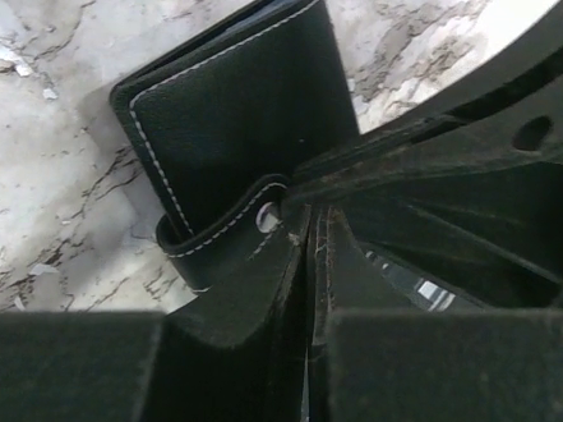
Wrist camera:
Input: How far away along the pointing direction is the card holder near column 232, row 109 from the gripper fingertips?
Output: About 1.0 in along the axis.
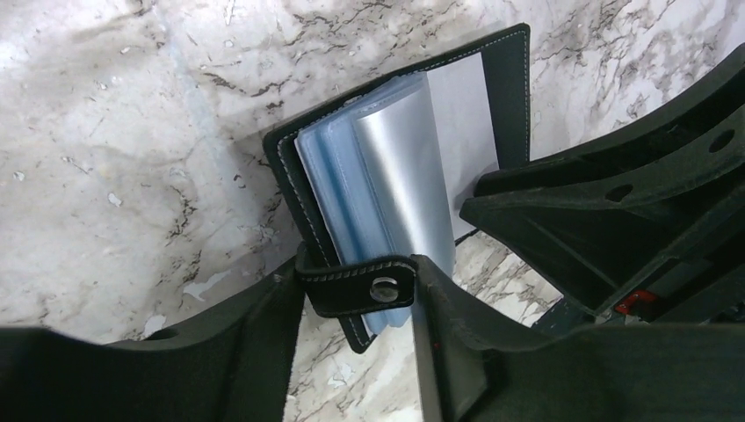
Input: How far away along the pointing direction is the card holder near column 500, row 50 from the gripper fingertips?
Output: About 4.2 in along the axis.
